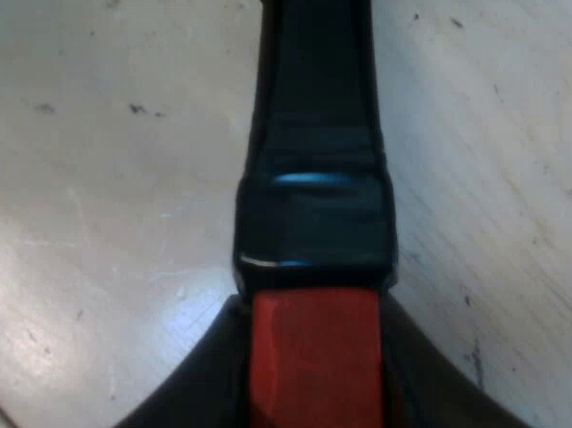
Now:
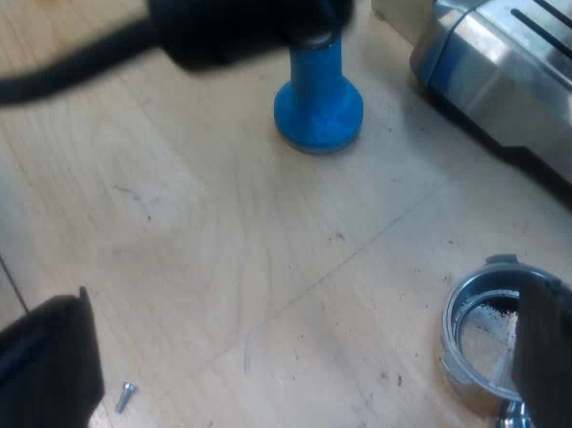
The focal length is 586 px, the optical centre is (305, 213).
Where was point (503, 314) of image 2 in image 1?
out of view
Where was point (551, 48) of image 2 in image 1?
out of view
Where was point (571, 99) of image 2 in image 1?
out of view
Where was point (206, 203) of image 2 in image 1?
out of view
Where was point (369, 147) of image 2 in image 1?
out of view
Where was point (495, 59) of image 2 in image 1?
out of view
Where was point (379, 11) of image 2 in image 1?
out of view
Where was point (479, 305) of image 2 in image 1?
out of view
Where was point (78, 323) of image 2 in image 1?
on the gripper
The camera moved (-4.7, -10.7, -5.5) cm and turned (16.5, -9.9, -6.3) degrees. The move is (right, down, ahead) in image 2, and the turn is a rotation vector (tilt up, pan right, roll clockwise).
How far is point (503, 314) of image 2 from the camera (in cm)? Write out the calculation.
In image 1: out of view, so can't triangulate
Depth ≈ 26.8 cm
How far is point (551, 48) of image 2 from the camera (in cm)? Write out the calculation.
In image 1: out of view, so can't triangulate
Depth ≈ 28.2 cm
